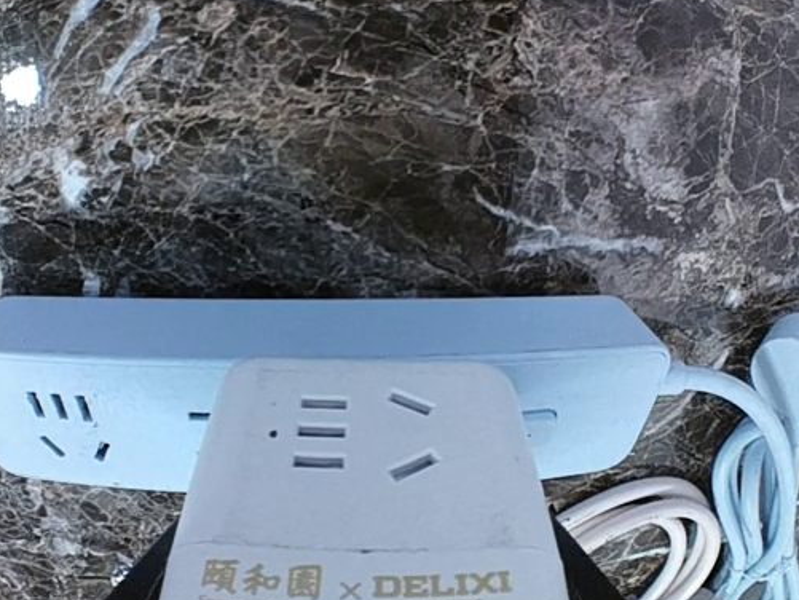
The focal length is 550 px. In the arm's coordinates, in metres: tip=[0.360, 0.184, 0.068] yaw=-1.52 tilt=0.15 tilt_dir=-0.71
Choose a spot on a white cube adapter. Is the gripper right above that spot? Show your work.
White cube adapter: pixel (366, 506)
Spot straight below the gripper: (343, 387)
Gap right in the picture ≈ -0.001 m
Gap up in the picture ≈ 0.023 m (measured parallel to the ground, though from here the point appears below the landing spot)
Picture right, in the arm's axes = (cos(yaw), sin(yaw)) = (cos(-1.52), sin(-1.52)) = (0.051, -0.999)
Picture up, in the arm's axes = (-sin(yaw), cos(yaw)) = (0.999, 0.051)
Move = gap right × picture right + gap up × picture up = -0.001 × (0.051, -0.999) + 0.023 × (0.999, 0.051) = (0.023, 0.002) m
New position = tip + move = (0.360, 0.184) + (0.023, 0.002) = (0.383, 0.186) m
Length of the move = √(0.023² + 0.002²) = 0.023 m
Lined up (within 0.02 m)? 0.023 ≥ 0.02, so no
